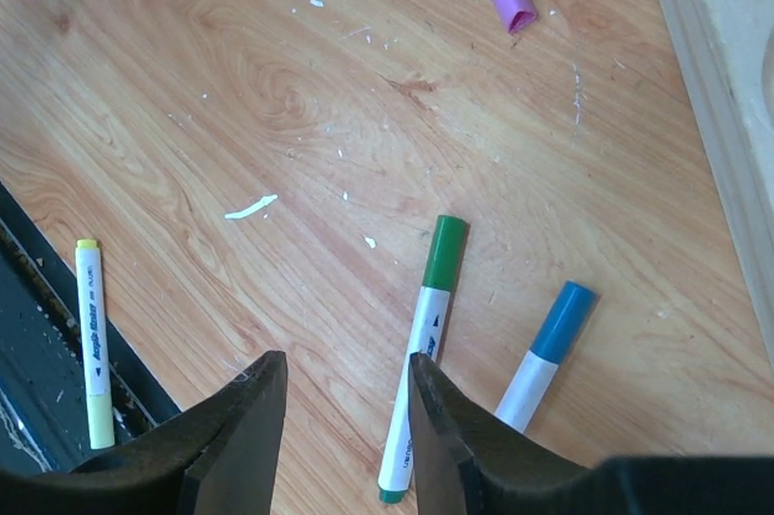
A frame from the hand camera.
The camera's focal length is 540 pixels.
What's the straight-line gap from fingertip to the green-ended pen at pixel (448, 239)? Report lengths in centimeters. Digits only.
9.0
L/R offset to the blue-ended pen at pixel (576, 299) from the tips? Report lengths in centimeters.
right: 8.2
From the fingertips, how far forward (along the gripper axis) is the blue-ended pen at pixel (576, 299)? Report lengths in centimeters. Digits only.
4.4
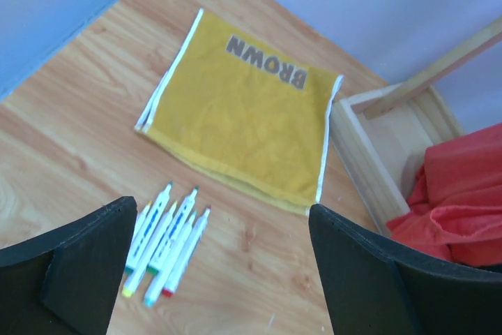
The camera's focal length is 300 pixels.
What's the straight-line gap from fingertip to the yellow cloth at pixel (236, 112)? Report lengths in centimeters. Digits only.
28.7
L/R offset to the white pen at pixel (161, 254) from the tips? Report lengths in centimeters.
left: 6.5
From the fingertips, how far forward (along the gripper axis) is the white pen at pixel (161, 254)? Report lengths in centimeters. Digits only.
5.3
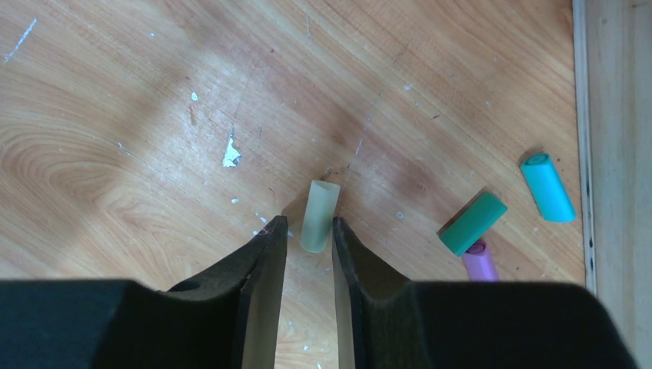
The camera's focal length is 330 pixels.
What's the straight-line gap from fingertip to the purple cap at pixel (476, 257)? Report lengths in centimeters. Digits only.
7.6
